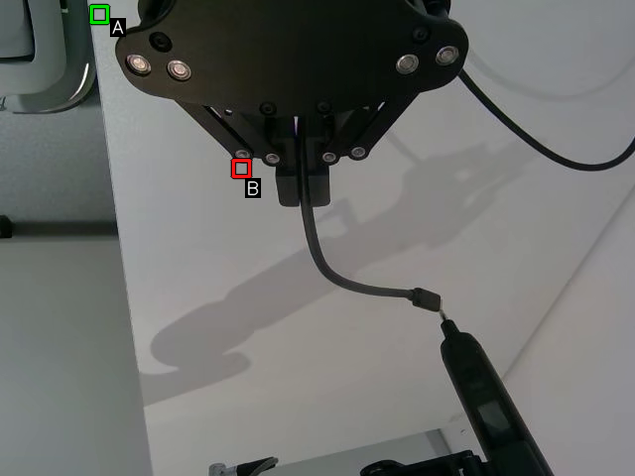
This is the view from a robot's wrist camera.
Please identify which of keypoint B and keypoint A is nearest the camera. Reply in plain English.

That's keypoint A.

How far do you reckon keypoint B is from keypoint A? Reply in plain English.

Estimated: 12.8 centimeters.

